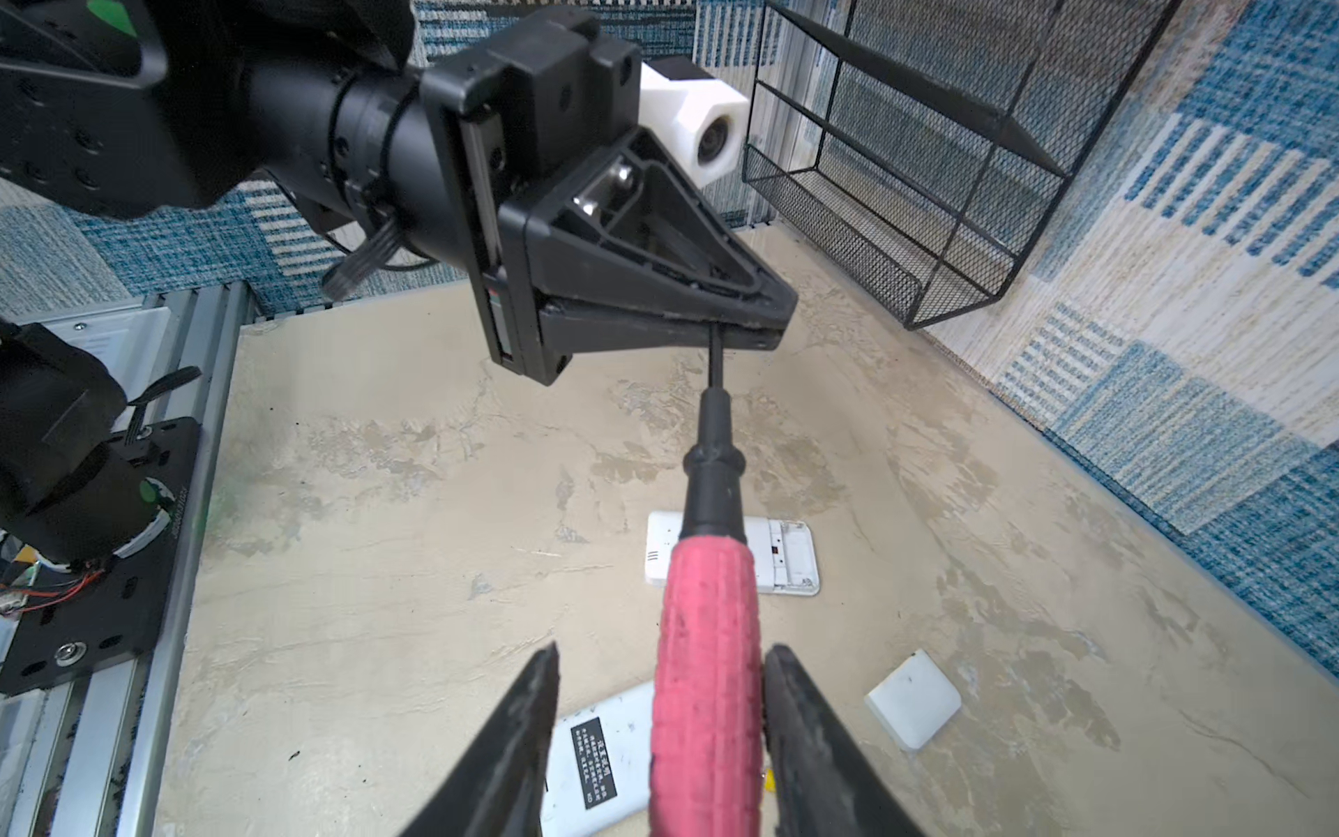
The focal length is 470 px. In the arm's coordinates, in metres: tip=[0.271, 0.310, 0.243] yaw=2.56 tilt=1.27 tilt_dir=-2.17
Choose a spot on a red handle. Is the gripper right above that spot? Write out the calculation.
Red handle: at (706, 696)
Where the gripper would land: (656, 682)
Gap right in the image ≈ 0.007 m
Gap up in the image ≈ -0.006 m
Image right, in the arm's axes = (cos(yaw), sin(yaw)) = (cos(2.56), sin(2.56)) = (-0.836, 0.549)
Image up, in the arm's axes = (-sin(yaw), cos(yaw)) = (-0.549, -0.836)
Move = gap right * image right + gap up * image up = 0.007 * (-0.836, 0.549) + (-0.006) * (-0.549, -0.836) = (-0.003, 0.009) m
Goal = tip + move = (0.271, 0.310) + (-0.003, 0.009) = (0.268, 0.319) m
Distance to move = sqrt((-0.003)^2 + 0.009^2) = 0.009 m
Lined up (within 0.02 m)? 0.009 < 0.02, so yes
